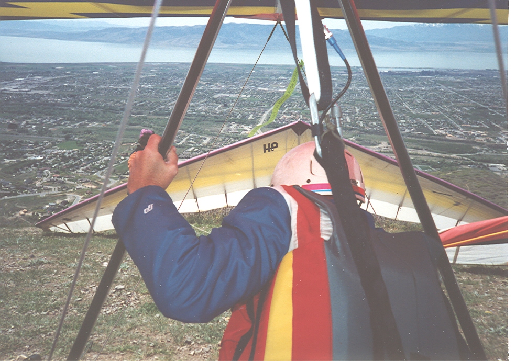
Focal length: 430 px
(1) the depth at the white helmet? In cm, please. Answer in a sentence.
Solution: The white helmet lies at roughly 118.2 centimetres from the camera.
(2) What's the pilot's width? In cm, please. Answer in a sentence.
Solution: The width across the pilot works out to 52.7 centimetres.
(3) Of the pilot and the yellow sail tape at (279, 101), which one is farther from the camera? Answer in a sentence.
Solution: Between the yellow sail tape at (279, 101) and the pilot, the object deeper in the scene is the yellow sail tape.
